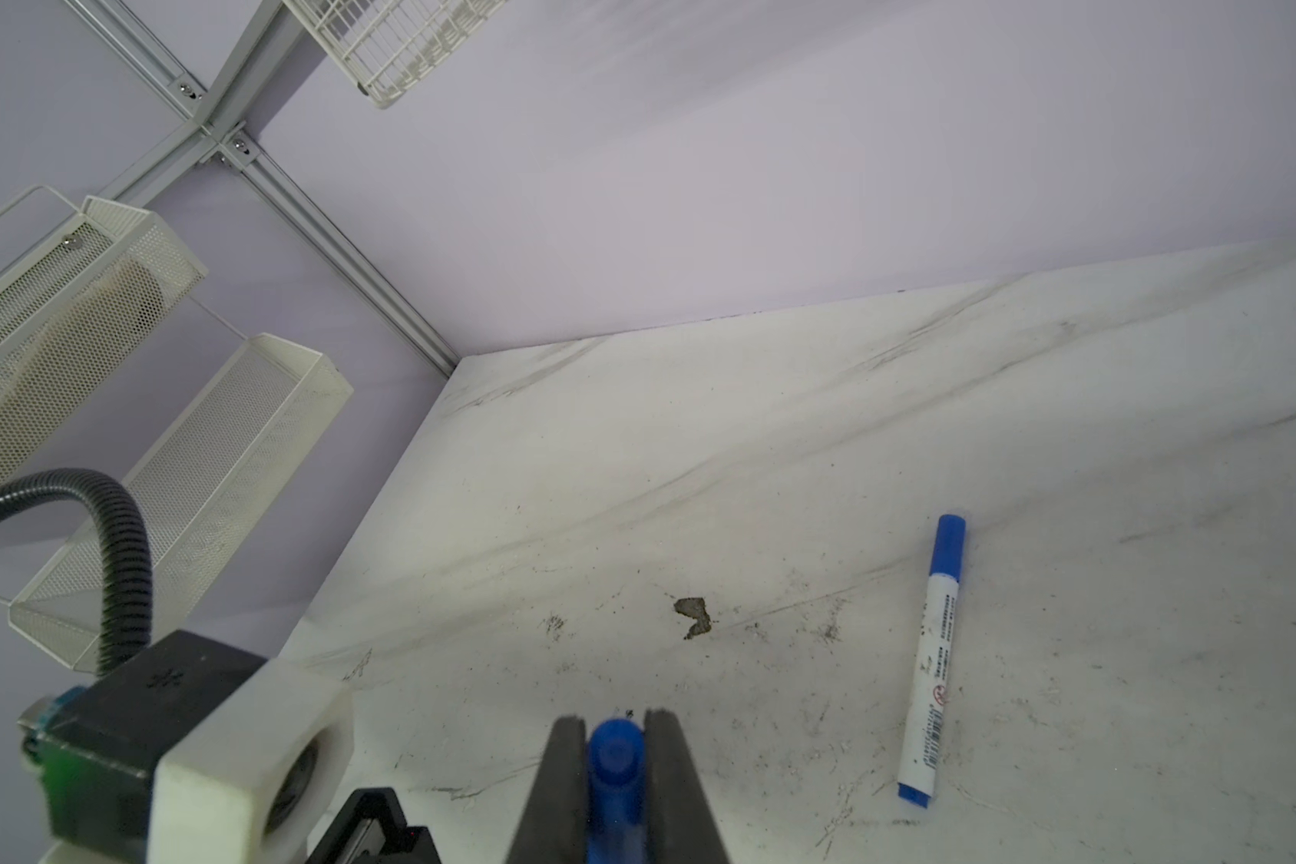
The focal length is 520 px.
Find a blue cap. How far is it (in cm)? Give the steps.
Location: (950, 526)
Edge pixels: (945, 574), (952, 514)
Apparent span = √((952 − 945)² + (574 − 514)²) = 60 px
True span ≈ 3.2 cm
Distance = focal length × true span ÷ apparent span = 520 × 3.2 ÷ 60 = 27.7 cm
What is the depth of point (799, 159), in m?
0.366
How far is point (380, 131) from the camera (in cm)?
51.7
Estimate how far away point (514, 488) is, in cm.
54.4
